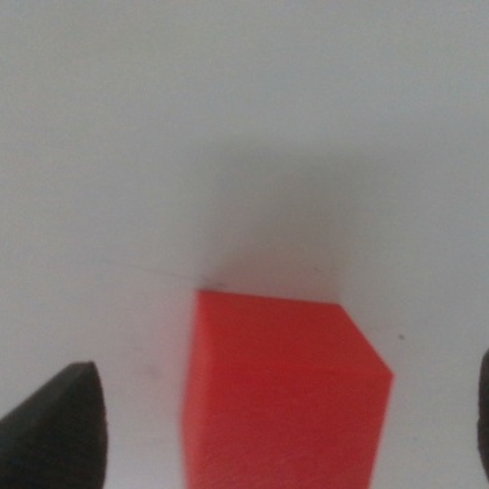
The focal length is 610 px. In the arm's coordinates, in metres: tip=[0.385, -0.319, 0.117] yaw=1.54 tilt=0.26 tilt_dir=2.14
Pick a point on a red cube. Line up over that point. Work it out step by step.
Red cube: at (288, 374)
Where the gripper would land: (284, 359)
Error right in the image ≈ 0.000 m
Error up in the image ≈ -0.002 m
Image right, in the arm's axes = (cos(yaw), sin(yaw)) = (cos(1.54), sin(1.54)) = (0.031, 1.000)
Image up, in the arm's axes = (-sin(yaw), cos(yaw)) = (-1.000, 0.031)
Move = error right · image right + error up · image up = 0.000 · (0.031, 1.000) + (-0.002) · (-1.000, 0.031) = (0.002, 0.000) m
Goal = tip + move = (0.385, -0.319) + (0.002, 0.000) = (0.387, -0.319) m
Length of the move = √(0.002² + 0.000²) = 0.002 m
Lined up before the move (within 0.02 m)? 0.002 < 0.02, so yes
